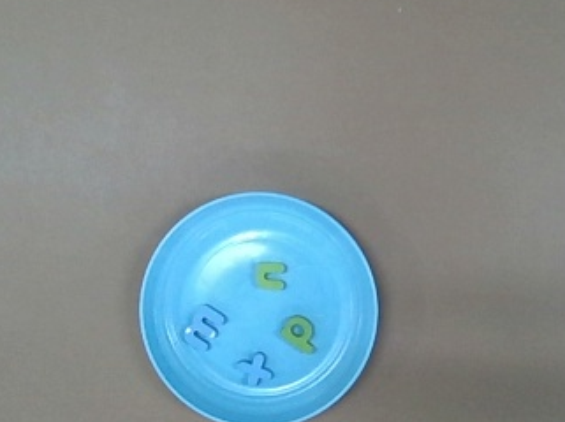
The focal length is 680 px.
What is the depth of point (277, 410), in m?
0.58
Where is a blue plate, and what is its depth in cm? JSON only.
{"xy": [257, 301], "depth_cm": 58.8}
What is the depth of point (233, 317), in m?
0.59
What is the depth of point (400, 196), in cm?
59.2
